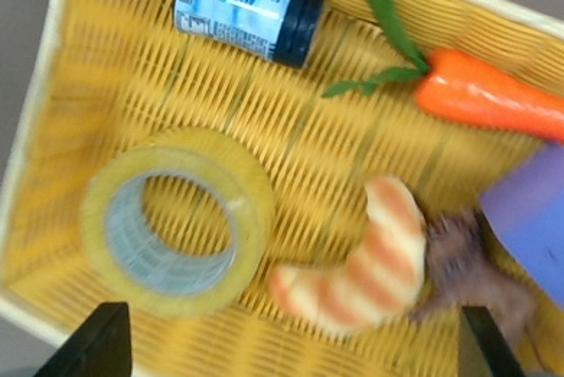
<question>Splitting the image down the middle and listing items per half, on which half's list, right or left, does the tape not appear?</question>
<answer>right</answer>
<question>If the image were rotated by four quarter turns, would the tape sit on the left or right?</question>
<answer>left</answer>
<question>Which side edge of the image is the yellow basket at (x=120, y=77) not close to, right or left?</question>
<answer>right</answer>
